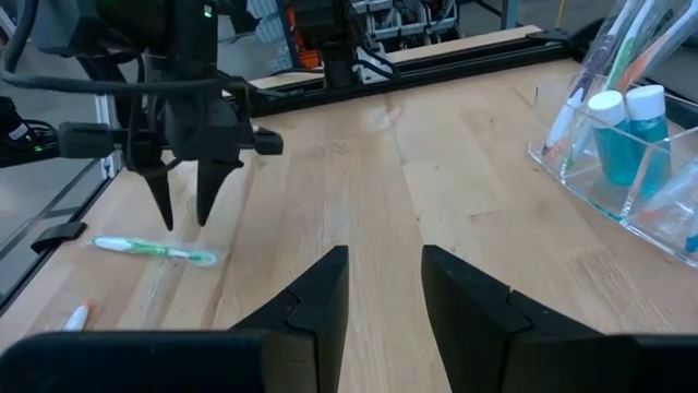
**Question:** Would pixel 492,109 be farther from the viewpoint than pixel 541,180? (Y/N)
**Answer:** Y

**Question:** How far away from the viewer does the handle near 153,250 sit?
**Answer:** 37.6 centimetres

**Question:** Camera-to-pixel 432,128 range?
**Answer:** 46.5 centimetres

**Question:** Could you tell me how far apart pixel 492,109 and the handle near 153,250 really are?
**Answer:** 45.0 centimetres

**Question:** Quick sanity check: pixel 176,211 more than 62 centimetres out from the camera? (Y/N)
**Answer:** N

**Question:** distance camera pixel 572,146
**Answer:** 33.2 centimetres

